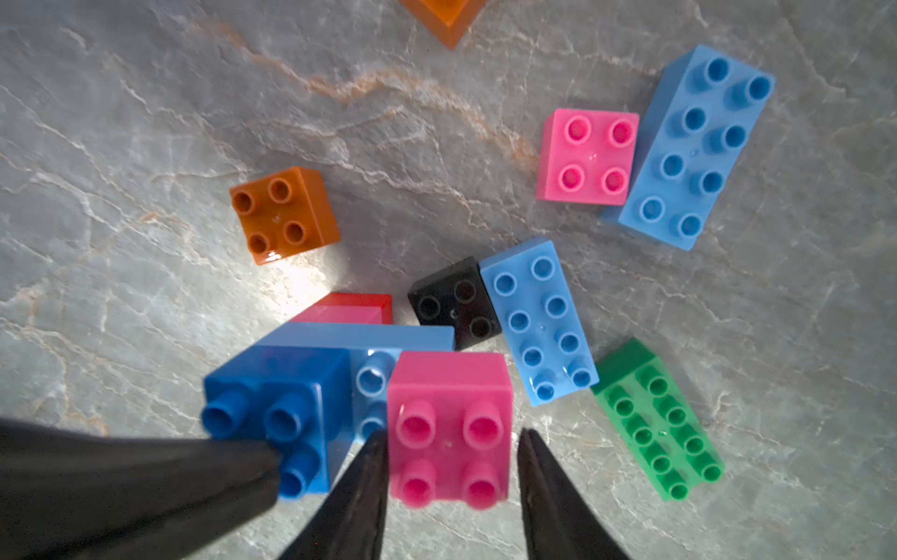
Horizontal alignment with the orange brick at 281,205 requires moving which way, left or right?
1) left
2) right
1
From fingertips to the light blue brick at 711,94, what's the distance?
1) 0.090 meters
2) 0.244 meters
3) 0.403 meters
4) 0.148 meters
4
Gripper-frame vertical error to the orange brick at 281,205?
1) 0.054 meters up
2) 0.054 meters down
1
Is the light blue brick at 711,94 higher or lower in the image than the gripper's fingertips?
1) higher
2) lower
1
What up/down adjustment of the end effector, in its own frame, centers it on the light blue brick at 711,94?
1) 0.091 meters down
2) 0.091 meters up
2
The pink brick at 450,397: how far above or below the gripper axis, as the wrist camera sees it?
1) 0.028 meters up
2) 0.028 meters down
1
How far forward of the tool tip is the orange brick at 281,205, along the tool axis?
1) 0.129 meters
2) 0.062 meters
2
